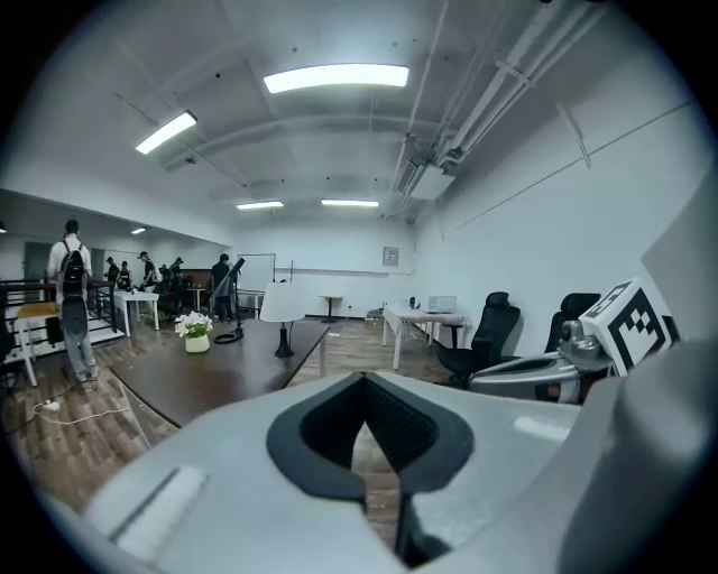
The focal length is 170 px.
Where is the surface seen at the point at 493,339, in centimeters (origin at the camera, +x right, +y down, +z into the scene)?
(130.4, 49.9, 138.9)

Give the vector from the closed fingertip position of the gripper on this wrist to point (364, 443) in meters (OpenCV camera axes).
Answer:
(0.017, 1.142, 0.927)

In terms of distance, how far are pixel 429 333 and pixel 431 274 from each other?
4.021 ft

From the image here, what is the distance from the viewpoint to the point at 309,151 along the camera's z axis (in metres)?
2.381

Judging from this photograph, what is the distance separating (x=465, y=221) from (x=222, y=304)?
5.044 meters

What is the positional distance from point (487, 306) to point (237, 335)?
2.245 m

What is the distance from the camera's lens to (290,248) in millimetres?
4480

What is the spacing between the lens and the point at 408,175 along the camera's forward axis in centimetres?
232.0

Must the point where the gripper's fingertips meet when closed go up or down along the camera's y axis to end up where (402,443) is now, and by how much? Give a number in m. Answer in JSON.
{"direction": "down", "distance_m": 0.022}

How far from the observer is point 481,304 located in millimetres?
1822

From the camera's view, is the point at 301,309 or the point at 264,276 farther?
the point at 264,276

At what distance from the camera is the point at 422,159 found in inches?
80.39

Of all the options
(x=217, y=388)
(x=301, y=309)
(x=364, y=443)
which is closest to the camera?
(x=217, y=388)

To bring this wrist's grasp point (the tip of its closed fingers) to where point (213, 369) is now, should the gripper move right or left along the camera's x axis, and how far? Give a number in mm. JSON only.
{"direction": "left", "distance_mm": 603}

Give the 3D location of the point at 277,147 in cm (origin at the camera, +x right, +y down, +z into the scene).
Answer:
(-141.5, -241.4, 221.8)

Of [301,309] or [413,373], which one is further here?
[413,373]

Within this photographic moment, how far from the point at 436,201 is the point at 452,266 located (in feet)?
5.065

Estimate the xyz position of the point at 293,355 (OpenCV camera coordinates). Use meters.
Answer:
(-0.333, 0.333, 0.773)

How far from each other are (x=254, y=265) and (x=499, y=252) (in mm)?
4458

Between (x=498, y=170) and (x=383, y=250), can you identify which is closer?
(x=498, y=170)

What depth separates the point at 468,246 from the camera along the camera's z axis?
2.145 metres

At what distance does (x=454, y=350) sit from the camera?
65.42 inches

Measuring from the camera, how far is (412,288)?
14.917ft

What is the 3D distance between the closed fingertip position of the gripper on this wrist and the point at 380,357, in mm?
2528

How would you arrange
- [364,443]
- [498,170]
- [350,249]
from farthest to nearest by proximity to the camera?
[350,249] → [498,170] → [364,443]

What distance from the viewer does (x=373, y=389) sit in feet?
0.318

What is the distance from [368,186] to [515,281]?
335.1 centimetres
